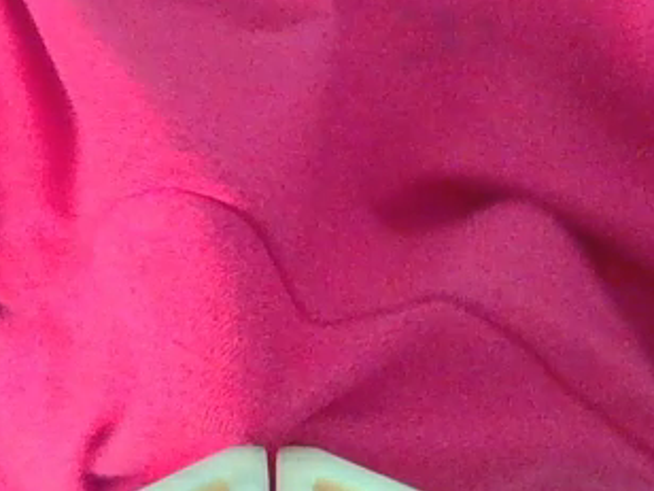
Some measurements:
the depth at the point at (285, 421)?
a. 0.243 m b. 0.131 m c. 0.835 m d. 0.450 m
b
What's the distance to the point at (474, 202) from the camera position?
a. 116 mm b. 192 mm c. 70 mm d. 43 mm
b
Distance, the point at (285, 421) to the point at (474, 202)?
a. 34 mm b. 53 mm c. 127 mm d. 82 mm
d
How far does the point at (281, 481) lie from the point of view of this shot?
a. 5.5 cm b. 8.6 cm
b
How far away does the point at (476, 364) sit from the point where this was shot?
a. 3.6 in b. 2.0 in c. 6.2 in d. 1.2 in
c
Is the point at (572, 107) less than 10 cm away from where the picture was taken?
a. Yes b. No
b
